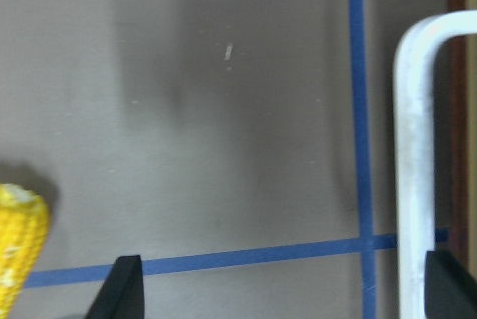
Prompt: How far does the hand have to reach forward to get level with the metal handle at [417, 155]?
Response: About 1.6 inches.

